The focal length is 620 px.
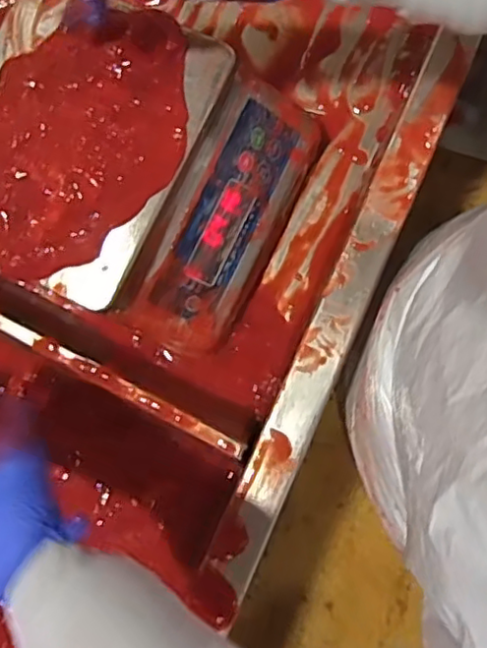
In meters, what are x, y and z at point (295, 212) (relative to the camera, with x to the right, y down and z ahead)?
(0.048, -0.104, 0.560)

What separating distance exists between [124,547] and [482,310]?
39.5 cm

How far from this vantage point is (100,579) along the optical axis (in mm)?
369

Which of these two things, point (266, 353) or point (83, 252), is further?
point (266, 353)

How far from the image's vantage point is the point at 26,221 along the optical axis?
440 millimetres

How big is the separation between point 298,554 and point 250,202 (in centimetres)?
96.9

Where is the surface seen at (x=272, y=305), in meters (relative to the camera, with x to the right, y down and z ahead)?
(0.026, -0.021, 0.564)

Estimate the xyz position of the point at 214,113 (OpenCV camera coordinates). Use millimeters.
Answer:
(-23, -168, 471)

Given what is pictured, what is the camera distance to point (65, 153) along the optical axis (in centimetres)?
42.7

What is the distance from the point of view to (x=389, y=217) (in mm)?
518

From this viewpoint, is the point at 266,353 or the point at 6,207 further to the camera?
the point at 266,353

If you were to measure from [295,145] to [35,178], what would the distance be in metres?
0.215

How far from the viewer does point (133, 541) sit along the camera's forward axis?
21.49 inches

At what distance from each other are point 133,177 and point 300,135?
0.521ft

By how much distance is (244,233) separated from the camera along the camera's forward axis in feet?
1.685

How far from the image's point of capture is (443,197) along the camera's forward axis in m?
1.308

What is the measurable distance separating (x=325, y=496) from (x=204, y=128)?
1016 millimetres

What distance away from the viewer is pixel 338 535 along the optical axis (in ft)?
4.341

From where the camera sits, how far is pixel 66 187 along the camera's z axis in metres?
0.427

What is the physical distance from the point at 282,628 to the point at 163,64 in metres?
1.116
